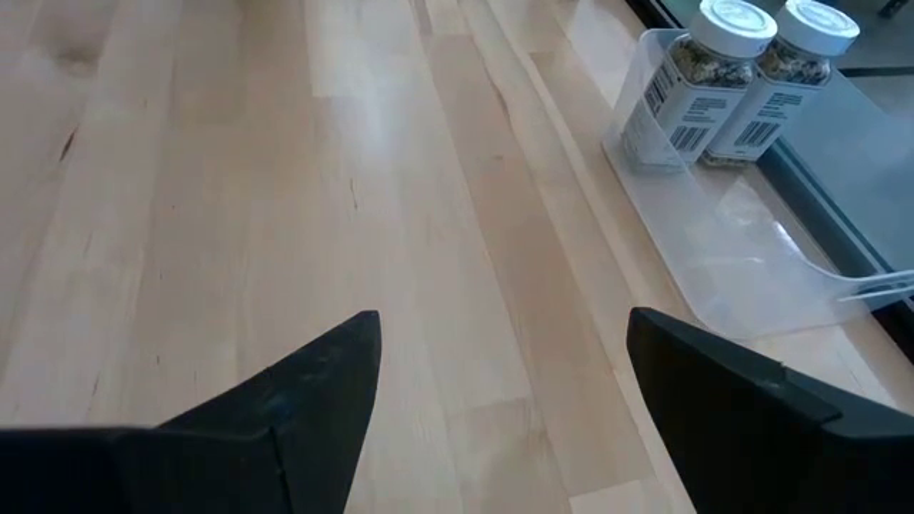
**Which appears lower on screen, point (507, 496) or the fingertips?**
Point (507, 496)

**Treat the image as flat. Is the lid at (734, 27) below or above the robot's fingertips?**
Above

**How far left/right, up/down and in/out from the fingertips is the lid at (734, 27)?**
Right by 141 mm, up by 86 mm and forward by 185 mm

